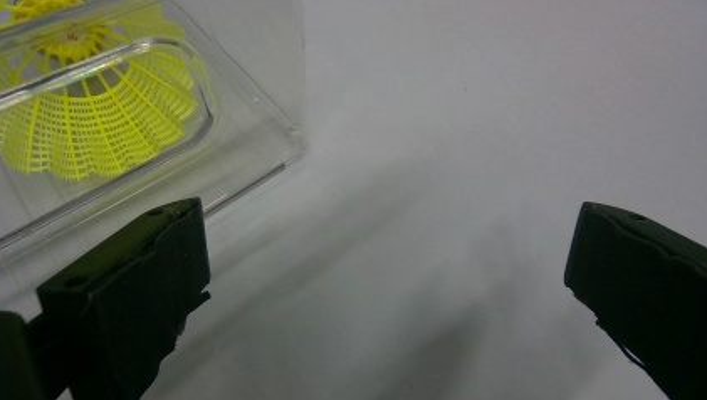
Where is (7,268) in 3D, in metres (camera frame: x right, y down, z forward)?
(-0.104, 0.021, 0.109)

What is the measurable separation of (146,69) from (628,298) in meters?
0.180

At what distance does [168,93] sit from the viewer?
15.0 cm

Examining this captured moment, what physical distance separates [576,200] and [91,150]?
7.45 inches

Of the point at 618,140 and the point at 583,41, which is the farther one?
the point at 583,41

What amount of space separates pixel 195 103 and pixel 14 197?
70mm

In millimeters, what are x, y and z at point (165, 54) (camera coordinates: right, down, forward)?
(-83, -64, 160)

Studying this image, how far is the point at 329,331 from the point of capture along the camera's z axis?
0.379 feet

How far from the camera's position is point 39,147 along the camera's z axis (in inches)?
5.21

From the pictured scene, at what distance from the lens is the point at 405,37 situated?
183 mm

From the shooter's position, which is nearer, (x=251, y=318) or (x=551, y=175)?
(x=251, y=318)

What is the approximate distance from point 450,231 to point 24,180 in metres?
0.154

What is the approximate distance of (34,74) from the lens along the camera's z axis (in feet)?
0.486

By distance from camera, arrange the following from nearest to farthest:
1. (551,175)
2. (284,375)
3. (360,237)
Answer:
(284,375), (360,237), (551,175)

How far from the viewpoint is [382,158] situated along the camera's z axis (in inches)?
5.81

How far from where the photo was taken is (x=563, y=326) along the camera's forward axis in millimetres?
123

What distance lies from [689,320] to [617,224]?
0.020 metres

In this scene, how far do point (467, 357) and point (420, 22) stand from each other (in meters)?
0.160

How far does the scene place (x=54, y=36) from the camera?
159 mm

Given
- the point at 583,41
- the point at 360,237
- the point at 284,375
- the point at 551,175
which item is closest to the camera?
the point at 284,375

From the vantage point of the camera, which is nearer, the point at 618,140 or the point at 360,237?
the point at 360,237

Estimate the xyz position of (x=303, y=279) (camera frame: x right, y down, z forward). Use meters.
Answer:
(-0.017, 0.027, 0.122)

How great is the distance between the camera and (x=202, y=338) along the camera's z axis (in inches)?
4.39
